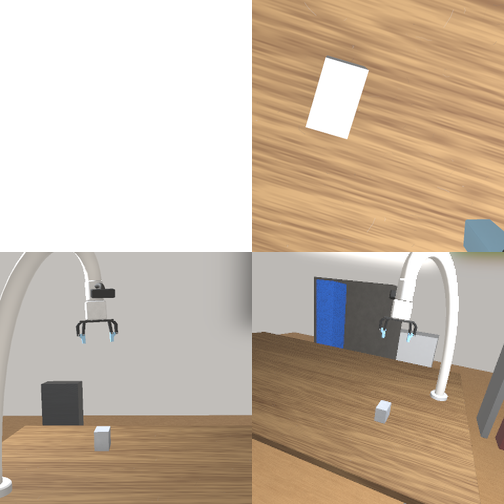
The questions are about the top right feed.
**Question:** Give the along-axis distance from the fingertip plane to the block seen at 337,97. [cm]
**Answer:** 27 cm or so.

